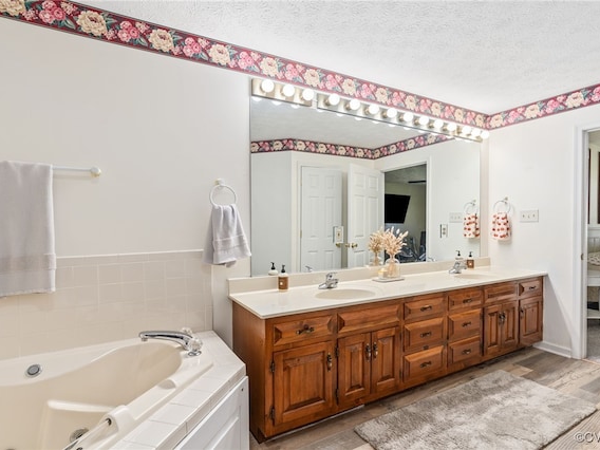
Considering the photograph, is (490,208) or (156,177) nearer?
(156,177)

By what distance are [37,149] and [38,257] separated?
576mm

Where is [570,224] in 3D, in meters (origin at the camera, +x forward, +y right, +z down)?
(2.94, 2.48, -0.01)

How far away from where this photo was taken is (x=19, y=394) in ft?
5.00

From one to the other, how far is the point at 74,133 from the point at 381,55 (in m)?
2.03

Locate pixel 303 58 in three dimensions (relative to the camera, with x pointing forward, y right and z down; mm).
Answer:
(2373, 28, -1222)

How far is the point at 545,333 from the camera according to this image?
10.5ft

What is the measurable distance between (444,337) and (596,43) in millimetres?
2275

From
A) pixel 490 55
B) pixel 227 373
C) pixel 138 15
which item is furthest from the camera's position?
pixel 490 55

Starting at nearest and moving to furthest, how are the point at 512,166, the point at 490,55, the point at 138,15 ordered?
the point at 138,15, the point at 490,55, the point at 512,166

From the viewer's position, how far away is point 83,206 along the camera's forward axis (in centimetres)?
184

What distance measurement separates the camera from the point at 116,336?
6.25 feet

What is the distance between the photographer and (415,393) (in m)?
2.36

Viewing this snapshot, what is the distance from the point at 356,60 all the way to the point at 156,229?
1844mm

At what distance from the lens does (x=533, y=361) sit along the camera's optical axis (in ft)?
9.56

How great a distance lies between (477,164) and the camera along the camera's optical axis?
140 inches

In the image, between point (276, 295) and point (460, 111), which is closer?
point (276, 295)

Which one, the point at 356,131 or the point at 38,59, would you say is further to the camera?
the point at 356,131

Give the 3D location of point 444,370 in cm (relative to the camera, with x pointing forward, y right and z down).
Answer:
(248, 111, 112)

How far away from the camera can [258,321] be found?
1.82 m

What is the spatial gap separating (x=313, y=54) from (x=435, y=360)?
2422mm

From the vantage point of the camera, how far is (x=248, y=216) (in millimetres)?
2301

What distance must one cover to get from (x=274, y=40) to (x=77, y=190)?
4.99 feet
